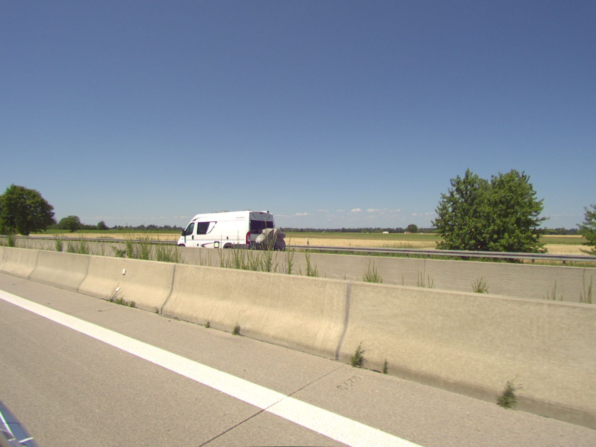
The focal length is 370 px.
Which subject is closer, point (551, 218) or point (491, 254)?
point (491, 254)

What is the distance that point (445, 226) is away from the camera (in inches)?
1020

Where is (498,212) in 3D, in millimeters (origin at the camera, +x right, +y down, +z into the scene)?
(12748, -712, 23946)

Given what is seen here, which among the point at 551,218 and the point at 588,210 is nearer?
the point at 588,210

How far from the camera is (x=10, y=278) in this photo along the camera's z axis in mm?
10783

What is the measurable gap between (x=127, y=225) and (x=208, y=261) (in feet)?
13.1

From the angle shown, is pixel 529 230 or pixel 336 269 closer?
pixel 336 269

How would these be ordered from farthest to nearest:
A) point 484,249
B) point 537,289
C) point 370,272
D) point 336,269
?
point 484,249
point 336,269
point 370,272
point 537,289

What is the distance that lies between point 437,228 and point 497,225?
4.26m

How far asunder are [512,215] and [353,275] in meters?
22.0

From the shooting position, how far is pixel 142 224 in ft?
32.0

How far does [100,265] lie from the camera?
26.6ft

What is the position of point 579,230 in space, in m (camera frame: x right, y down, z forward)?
(16.20, 0.36, 21.73)

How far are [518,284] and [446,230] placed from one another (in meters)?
22.5

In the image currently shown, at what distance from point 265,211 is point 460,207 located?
15.6 m

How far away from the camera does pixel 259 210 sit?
17.9 metres

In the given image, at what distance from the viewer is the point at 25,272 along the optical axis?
430 inches

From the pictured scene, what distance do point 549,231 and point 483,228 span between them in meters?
3.83

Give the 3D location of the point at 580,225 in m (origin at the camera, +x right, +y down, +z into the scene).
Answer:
(16.56, 0.11, 22.16)

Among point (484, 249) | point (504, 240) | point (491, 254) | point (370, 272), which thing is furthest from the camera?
point (484, 249)

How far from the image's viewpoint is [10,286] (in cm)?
942

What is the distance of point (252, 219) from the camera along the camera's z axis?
57.8 ft

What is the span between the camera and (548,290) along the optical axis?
16.0ft
